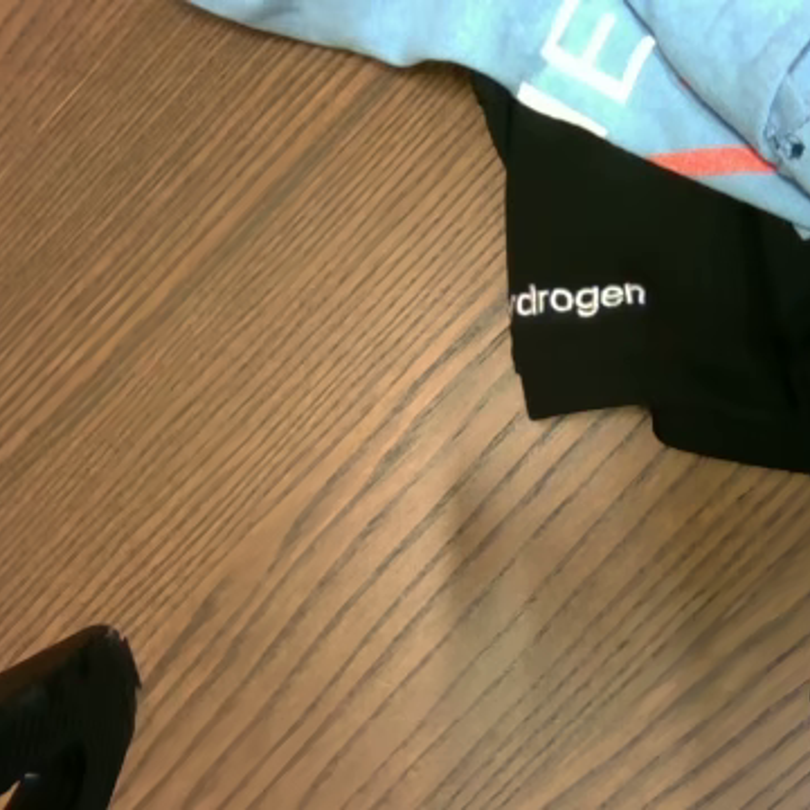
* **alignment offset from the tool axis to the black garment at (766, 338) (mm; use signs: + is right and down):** [84, 0]
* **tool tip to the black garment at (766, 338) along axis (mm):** 129
